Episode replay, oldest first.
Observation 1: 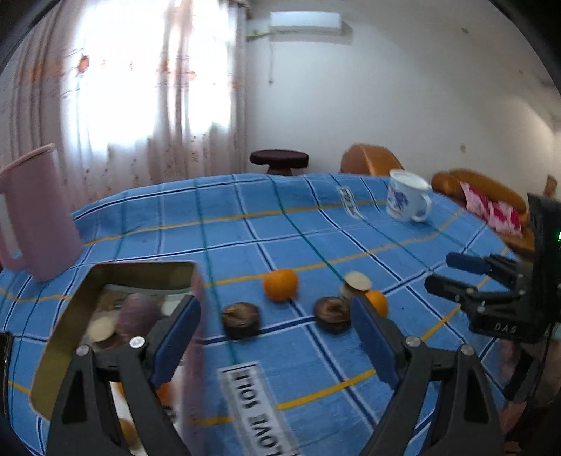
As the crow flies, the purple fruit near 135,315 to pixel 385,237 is 15.3 in.
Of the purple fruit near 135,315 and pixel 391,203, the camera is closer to the purple fruit near 135,315.
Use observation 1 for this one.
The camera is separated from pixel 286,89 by 80.1 in.
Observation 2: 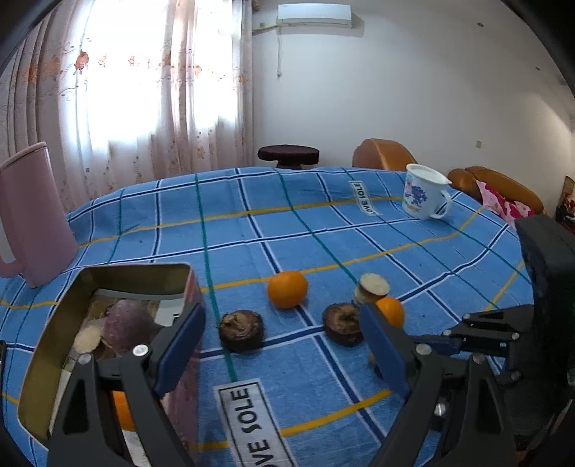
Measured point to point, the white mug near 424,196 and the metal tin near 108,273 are 20.5 in apart.
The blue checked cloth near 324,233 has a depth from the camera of 12.7 in.
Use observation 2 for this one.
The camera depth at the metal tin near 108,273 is 7.2 in.
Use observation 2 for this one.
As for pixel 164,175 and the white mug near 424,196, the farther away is pixel 164,175.
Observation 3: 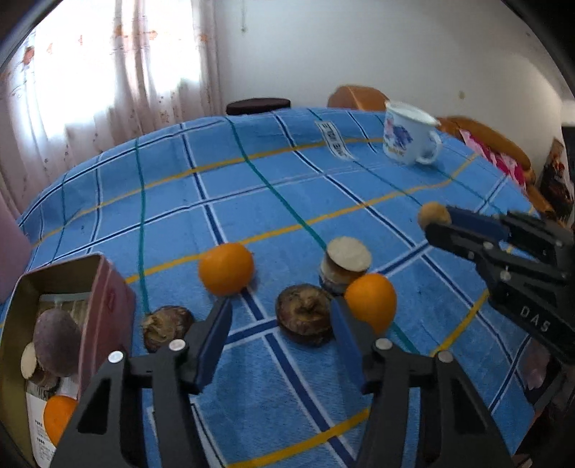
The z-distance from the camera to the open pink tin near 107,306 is 4.2 in.
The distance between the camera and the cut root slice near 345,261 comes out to 5.5 in.
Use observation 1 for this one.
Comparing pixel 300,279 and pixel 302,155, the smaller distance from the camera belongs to pixel 300,279.
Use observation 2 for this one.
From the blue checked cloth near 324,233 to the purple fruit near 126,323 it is 10.9 in.
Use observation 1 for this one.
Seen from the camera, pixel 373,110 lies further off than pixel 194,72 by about 28.7 in.
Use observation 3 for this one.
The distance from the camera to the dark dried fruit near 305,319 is 4.7 in.
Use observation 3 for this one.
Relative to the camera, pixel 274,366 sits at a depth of 4.6 in.
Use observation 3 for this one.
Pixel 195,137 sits 11.1 in from the camera.
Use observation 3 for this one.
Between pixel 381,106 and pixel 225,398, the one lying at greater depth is pixel 381,106.
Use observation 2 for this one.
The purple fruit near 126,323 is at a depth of 5.0 in.
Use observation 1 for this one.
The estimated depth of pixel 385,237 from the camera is 14.0 in.
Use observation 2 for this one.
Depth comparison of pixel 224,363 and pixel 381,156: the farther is pixel 381,156.
